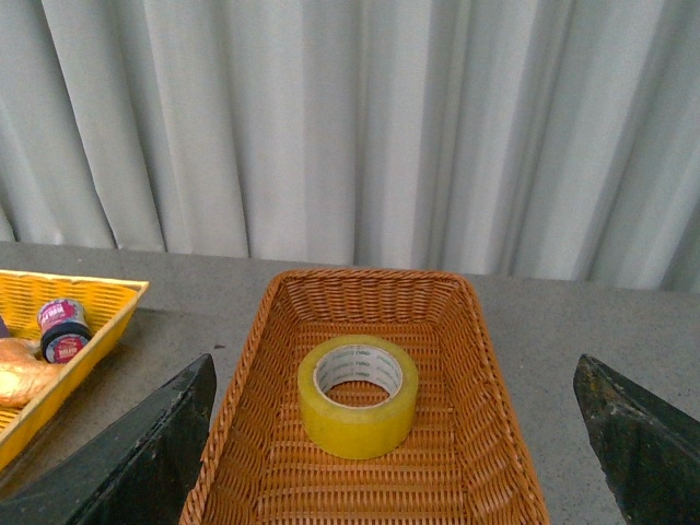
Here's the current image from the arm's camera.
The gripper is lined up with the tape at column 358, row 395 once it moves 1mm left and 273mm down.
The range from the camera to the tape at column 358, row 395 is 454mm.
